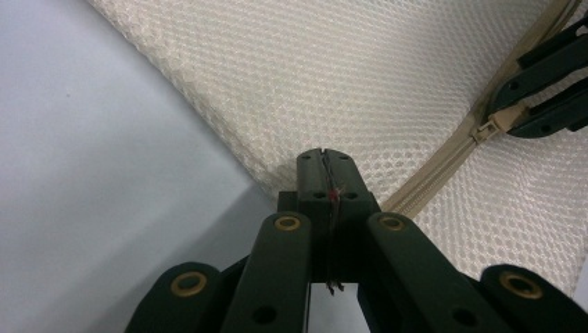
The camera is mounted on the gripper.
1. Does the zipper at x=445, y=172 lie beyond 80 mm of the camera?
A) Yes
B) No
A
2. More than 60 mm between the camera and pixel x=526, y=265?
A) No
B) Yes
B
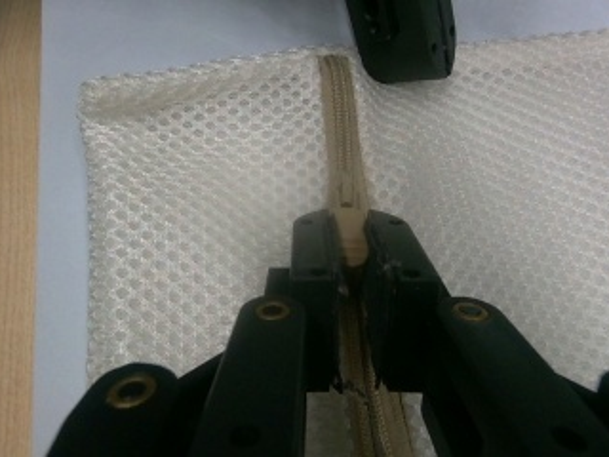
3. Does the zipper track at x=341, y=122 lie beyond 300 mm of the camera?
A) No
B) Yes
A
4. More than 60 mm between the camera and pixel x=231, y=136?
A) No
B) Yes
B
